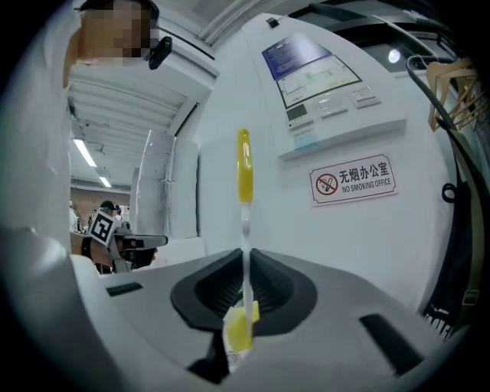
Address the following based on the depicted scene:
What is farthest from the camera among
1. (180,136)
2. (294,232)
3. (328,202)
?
(180,136)

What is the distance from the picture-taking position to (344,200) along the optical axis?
27.0 centimetres

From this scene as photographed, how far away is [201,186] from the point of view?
75.0 centimetres

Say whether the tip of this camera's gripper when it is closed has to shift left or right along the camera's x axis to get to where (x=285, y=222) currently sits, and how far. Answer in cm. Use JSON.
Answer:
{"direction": "right", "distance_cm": 13.9}

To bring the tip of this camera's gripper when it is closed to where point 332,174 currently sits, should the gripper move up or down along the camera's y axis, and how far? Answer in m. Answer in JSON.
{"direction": "up", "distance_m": 0.107}

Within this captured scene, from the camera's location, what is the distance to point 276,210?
16.08 inches

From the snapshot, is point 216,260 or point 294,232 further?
point 294,232

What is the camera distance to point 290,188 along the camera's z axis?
38.4cm

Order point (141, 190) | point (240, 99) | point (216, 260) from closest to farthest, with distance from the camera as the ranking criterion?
point (216, 260) → point (141, 190) → point (240, 99)

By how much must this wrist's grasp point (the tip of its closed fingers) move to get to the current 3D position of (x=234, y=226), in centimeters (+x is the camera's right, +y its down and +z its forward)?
(-5.0, 10.9, 41.6)

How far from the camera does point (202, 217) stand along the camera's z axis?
27.55 inches

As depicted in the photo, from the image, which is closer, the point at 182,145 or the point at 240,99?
the point at 240,99

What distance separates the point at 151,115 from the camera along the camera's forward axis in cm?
129.4

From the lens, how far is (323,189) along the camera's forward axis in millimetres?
315

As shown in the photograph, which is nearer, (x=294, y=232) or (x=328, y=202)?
(x=328, y=202)

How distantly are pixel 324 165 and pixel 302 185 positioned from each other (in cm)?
9.7

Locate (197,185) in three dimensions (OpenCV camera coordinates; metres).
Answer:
(-0.350, -0.047, 0.788)

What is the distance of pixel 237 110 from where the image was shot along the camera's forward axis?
24.60 inches

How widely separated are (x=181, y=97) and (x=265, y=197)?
1780 millimetres

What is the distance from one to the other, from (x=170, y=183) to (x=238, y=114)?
58.4 cm

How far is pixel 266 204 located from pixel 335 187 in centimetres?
24.6

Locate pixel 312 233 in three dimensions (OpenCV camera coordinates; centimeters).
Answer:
(20.3, 12.6, 31.7)

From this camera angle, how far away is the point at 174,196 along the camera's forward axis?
631 mm

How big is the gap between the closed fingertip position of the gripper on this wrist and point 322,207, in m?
0.310

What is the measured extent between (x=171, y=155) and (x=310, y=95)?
796 mm

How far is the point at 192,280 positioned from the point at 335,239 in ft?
1.212

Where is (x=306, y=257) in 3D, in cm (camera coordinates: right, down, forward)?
(18.7, 20.8, 31.4)
